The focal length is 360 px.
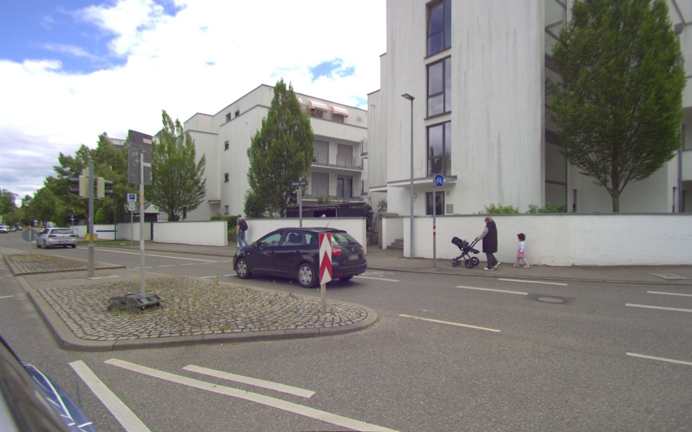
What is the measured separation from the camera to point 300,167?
21189 mm

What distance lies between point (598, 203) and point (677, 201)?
2.74 meters

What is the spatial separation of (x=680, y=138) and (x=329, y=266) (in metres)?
11.9

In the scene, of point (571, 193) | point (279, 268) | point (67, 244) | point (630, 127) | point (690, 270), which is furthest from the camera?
point (67, 244)

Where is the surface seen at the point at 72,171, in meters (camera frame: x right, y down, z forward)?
(-22.86, -3.63, 30.68)

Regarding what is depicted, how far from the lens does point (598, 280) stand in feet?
29.9

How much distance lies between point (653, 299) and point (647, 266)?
16.4 ft

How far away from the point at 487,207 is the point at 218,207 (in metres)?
28.7

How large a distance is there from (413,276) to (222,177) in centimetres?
2683

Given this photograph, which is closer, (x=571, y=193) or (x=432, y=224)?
(x=432, y=224)

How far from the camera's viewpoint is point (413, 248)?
13.7 metres

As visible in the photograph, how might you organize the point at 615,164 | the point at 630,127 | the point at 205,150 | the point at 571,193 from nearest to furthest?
the point at 630,127 < the point at 615,164 < the point at 571,193 < the point at 205,150

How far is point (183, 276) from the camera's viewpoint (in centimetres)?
1055

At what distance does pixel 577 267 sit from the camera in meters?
10.7

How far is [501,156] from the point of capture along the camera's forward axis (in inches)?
561

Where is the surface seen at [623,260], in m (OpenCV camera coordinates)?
(8.65, 1.36, 10.99)

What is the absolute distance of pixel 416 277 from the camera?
1039cm

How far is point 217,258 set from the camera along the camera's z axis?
1727 cm

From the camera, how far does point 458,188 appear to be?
15709 millimetres

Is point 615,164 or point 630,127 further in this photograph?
point 615,164

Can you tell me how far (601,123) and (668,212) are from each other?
494 cm

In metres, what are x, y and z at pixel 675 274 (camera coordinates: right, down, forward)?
(8.85, 1.54, 9.52)

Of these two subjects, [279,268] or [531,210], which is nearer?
[279,268]
